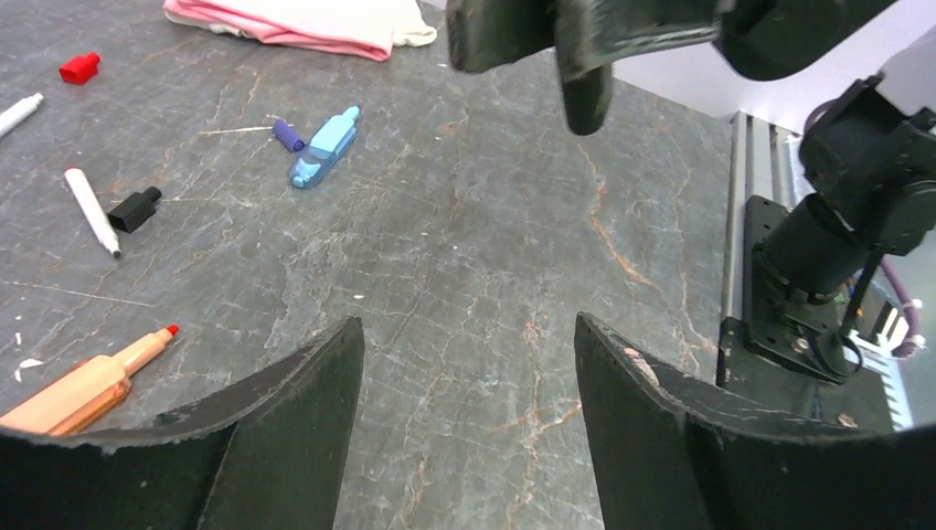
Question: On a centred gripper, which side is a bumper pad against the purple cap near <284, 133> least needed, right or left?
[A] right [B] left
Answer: A

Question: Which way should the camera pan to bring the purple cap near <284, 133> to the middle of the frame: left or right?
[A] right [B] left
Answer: B

